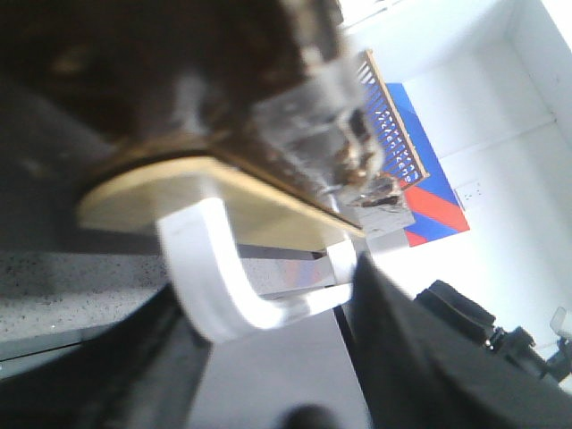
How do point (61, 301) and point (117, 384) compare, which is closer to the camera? point (117, 384)
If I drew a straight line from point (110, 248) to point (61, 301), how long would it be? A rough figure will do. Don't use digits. one hundred seventy-eight millimetres
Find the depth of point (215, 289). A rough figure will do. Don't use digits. seventy-six millimetres
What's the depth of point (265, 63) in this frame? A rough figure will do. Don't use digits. sixty-four millimetres
